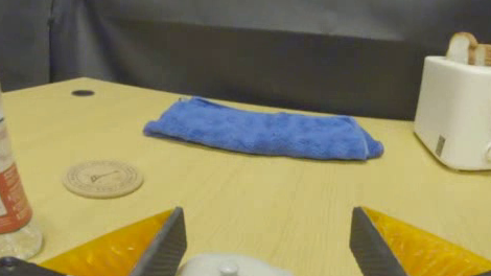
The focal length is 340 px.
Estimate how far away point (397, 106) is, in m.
0.706
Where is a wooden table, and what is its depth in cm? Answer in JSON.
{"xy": [281, 224], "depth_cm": 28.9}
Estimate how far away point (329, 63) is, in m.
0.749
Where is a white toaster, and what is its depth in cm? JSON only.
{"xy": [472, 112], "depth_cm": 40.3}
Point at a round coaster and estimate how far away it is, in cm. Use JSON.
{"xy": [103, 179], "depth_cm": 33.3}
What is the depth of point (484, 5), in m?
0.573
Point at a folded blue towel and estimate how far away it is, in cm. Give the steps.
Position in the image: (262, 129)
Edge pixels: (157, 117), (382, 146)
Size in the image = √((382 − 157)² + (146 − 117)²) = 227 px
Actual size ≈ 35.0 cm
Distance = focal length × actual size / size in the image = 340 × 35.0 / 227 = 52.4 cm
